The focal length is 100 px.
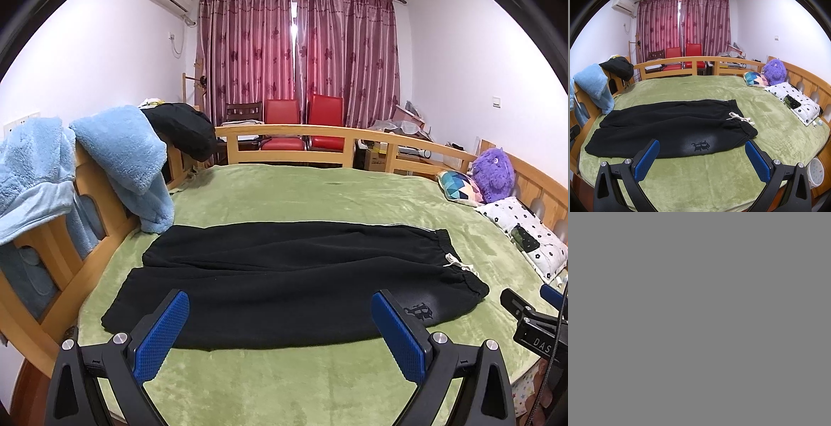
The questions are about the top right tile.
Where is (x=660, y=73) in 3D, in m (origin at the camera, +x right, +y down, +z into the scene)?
(-0.510, -0.457, 1.089)

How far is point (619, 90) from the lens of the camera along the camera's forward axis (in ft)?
2.755

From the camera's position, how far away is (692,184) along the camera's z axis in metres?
0.261

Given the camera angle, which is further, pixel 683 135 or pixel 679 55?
pixel 679 55

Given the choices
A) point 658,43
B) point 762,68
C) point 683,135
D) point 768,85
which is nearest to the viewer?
point 683,135

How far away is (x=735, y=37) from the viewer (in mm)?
2030

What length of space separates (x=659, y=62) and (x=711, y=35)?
5.721 ft

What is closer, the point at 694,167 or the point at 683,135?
the point at 694,167

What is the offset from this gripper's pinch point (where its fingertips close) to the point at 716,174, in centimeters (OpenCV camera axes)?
(4.5, 17.8, 16.8)

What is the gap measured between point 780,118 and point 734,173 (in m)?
0.515

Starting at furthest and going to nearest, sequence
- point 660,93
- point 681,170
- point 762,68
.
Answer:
point 762,68, point 660,93, point 681,170

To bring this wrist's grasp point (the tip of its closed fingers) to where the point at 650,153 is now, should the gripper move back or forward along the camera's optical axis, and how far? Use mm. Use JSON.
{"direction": "back", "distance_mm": 46}

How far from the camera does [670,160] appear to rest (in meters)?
0.331

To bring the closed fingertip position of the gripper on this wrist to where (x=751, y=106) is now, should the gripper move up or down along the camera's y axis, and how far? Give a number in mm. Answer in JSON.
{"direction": "up", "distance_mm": 69}

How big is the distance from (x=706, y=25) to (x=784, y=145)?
265.4cm

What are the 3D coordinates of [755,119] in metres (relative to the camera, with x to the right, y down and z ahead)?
(0.311, 0.047, 0.538)

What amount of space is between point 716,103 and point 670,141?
37.0 centimetres

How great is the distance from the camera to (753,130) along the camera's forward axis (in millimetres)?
418

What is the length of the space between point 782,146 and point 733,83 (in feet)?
2.707

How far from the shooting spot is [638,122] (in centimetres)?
46.8

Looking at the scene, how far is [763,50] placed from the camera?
1.272 metres

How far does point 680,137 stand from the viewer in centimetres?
41.1

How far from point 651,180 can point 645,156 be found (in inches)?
11.60

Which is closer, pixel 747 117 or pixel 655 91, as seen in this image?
pixel 747 117

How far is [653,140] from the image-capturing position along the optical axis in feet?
0.331

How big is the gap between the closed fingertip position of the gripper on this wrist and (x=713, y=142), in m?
0.285

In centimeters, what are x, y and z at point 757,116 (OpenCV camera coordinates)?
(34.2, 2.9, 56.5)
